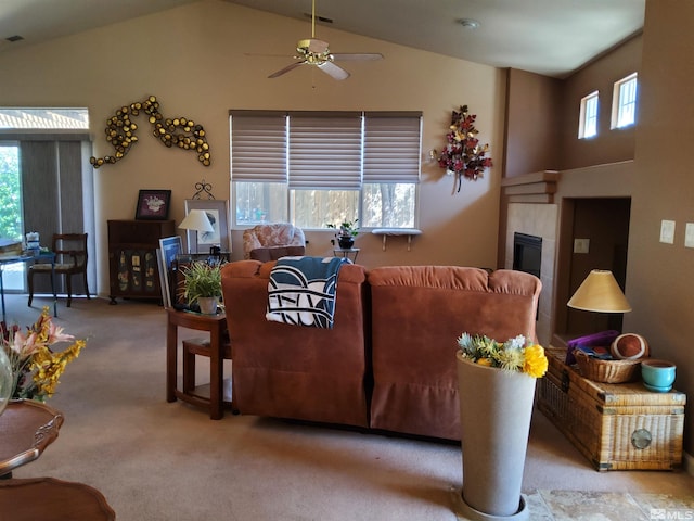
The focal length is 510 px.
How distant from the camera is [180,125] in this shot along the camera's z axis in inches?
253

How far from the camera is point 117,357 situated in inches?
167

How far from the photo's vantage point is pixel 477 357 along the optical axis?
2098 millimetres

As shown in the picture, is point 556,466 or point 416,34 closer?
point 556,466

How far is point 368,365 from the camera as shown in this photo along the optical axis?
108 inches

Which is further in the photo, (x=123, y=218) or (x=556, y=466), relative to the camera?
(x=123, y=218)

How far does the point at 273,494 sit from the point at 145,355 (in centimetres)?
245

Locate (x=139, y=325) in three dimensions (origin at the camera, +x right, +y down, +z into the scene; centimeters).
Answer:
(-217, 68, 533)

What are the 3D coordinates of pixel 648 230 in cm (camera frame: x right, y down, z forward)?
(173, -17, 291)

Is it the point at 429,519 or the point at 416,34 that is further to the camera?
the point at 416,34

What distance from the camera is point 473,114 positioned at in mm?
6281

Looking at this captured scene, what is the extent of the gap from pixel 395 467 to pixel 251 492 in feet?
2.35

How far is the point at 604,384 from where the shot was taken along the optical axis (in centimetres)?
262

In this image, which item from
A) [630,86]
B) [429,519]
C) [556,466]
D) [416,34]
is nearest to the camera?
[429,519]

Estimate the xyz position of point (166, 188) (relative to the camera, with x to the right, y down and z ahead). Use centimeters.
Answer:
(-232, -93, 655)

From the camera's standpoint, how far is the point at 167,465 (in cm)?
254

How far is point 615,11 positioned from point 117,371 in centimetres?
476

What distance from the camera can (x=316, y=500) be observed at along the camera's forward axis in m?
2.25

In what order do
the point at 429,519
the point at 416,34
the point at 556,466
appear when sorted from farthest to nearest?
the point at 416,34
the point at 556,466
the point at 429,519

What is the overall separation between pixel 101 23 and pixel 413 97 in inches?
154

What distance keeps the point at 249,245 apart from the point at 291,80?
2.18 metres

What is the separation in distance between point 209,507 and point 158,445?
697mm

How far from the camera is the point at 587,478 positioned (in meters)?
2.46
